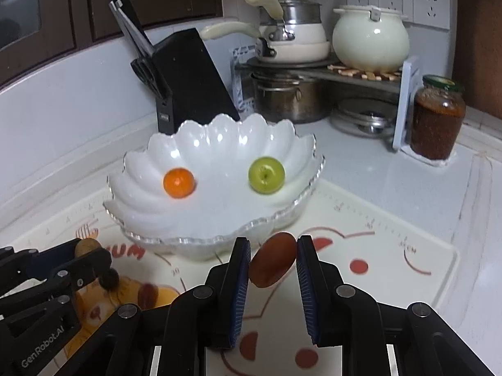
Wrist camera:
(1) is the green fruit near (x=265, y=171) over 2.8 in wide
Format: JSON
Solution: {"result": false}
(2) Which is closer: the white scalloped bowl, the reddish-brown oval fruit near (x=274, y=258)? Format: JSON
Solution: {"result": "reddish-brown oval fruit"}
